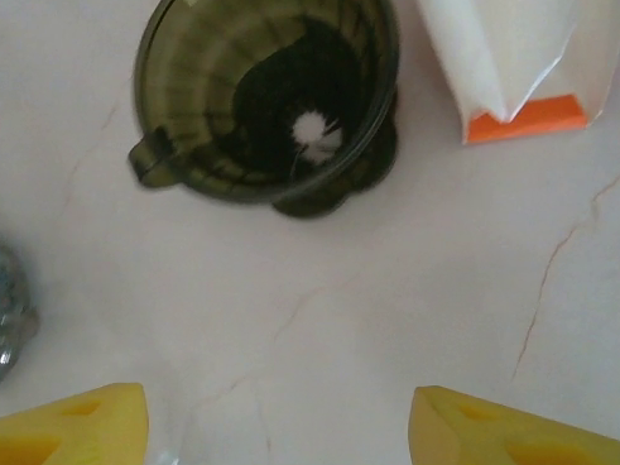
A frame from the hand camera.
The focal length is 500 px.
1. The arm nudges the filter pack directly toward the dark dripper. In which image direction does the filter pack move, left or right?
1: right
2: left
2
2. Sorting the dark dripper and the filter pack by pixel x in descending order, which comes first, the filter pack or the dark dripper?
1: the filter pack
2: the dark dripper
1
